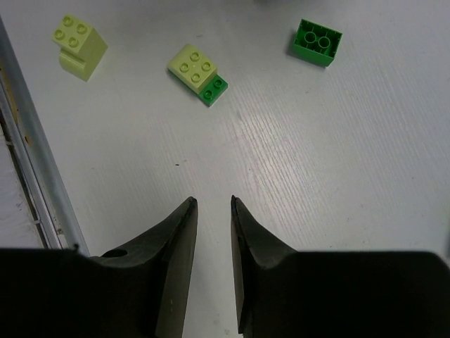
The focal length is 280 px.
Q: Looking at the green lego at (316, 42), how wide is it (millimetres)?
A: 48 mm.
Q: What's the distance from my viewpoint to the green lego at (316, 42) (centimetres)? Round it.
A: 30 cm.
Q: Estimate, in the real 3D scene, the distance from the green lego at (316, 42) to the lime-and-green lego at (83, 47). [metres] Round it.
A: 0.25 m.
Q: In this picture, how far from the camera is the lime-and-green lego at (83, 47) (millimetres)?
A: 277 mm.
